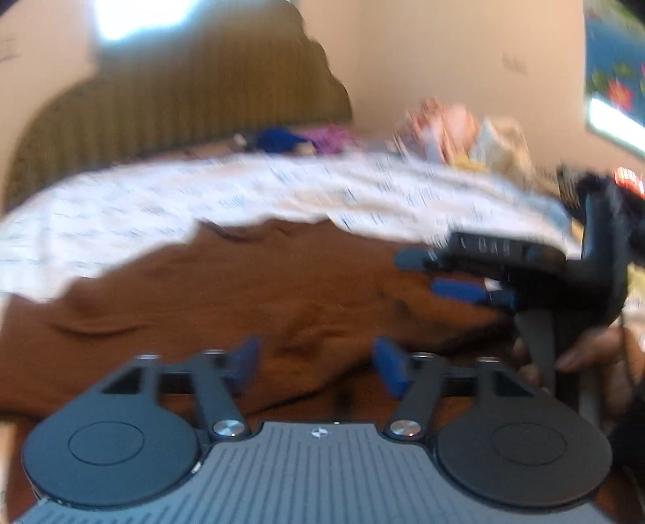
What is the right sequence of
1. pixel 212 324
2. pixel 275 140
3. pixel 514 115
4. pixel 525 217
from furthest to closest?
pixel 514 115, pixel 275 140, pixel 525 217, pixel 212 324

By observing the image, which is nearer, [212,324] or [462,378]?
[462,378]

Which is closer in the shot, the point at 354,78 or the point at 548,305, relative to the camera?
the point at 548,305

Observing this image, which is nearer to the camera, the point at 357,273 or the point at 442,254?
the point at 442,254

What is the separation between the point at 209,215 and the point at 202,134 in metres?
0.91

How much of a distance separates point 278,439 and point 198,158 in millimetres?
990

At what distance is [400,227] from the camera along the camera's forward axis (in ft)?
1.20

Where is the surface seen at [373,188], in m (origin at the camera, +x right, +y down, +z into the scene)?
(0.086, -0.131, 0.458)

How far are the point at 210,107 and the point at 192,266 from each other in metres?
1.06

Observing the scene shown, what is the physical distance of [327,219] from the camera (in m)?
0.36

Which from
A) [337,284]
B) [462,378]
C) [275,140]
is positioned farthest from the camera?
[275,140]

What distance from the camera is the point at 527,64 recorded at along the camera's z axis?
3.974 ft

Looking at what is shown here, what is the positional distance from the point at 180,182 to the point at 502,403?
1.593 feet

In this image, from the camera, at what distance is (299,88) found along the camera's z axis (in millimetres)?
1427

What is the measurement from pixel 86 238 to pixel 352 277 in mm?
309

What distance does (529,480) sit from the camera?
0.120 ft

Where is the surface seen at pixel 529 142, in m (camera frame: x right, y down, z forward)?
(1.339, -0.823, 1.434)

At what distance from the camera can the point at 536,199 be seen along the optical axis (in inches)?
19.02

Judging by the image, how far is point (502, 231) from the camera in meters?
0.36

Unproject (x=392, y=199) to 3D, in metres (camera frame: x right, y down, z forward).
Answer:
(0.109, -0.107, 0.428)

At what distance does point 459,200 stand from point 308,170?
0.849 feet

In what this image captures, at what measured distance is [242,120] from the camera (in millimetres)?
1203

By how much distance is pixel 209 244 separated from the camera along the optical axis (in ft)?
0.96
